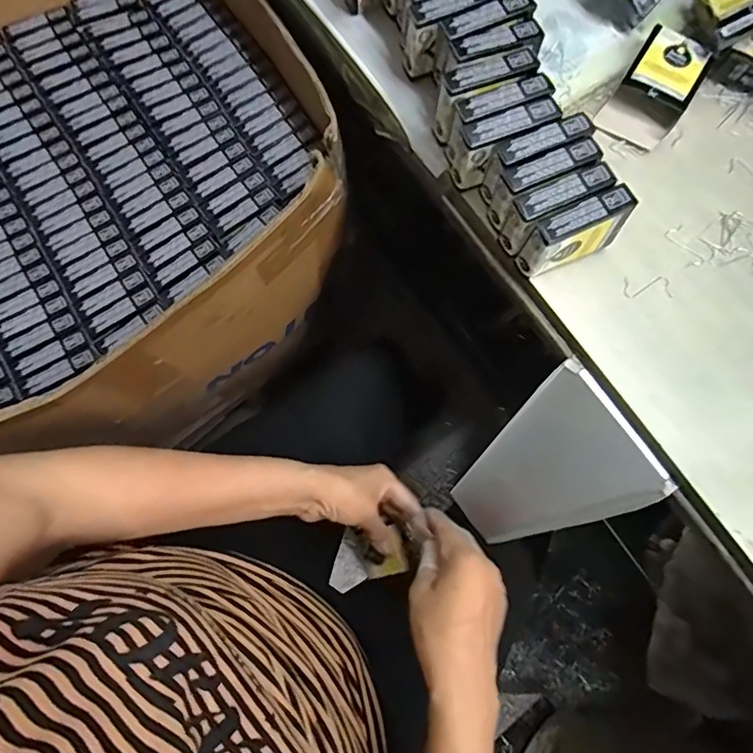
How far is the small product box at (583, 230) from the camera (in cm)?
37.9
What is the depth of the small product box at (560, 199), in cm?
38.4
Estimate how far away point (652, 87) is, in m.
0.417
